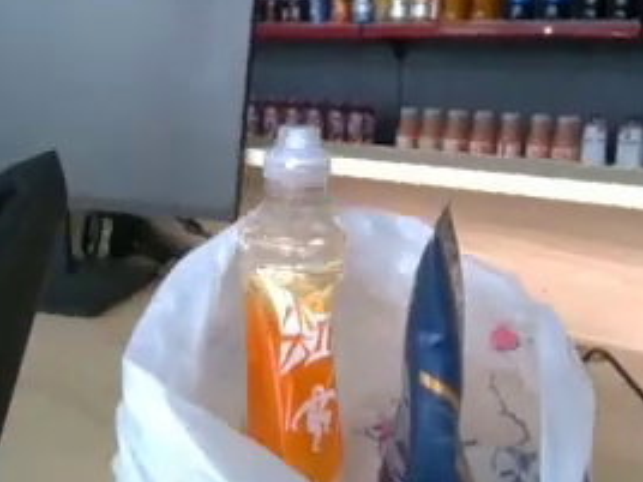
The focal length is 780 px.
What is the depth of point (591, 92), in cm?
211.1
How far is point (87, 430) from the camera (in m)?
0.599
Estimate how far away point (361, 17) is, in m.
2.248
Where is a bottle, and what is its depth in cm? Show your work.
Position in the image: (289, 231)
Opposite edges: (245, 310), (332, 310)
Size in the image = 332 - 245 = 87 px
Actual size: about 5.0 cm
Depth = focal length * actual size / size in the image = 780 * 5.0 / 87 = 44.8 cm
